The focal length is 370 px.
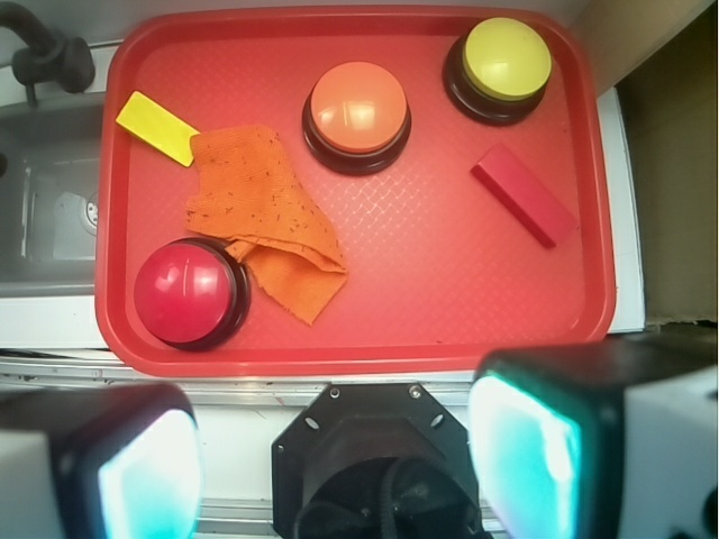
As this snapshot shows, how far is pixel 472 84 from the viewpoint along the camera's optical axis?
11.55 inches

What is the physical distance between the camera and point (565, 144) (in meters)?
0.315

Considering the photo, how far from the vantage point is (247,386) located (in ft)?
0.938

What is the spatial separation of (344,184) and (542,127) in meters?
0.183

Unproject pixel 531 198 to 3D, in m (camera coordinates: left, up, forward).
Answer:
(-0.154, 0.062, 0.294)

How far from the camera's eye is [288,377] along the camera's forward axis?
11.23 inches

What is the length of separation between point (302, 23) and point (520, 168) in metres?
0.221

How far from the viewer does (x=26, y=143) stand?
30.7cm

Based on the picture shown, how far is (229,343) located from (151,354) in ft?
0.202

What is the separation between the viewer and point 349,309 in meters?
0.292

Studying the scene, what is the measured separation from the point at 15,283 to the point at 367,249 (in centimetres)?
30.4

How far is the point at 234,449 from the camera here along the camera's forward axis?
0.933 feet

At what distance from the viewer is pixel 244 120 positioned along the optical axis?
306mm

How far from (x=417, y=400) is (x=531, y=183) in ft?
0.640

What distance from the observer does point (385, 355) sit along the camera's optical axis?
282 mm

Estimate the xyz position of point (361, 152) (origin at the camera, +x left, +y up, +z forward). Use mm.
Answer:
(-15, 93, 278)

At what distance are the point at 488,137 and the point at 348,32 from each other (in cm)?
15.2

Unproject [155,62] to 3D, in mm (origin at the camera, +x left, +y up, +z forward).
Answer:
(163, 186, 309)
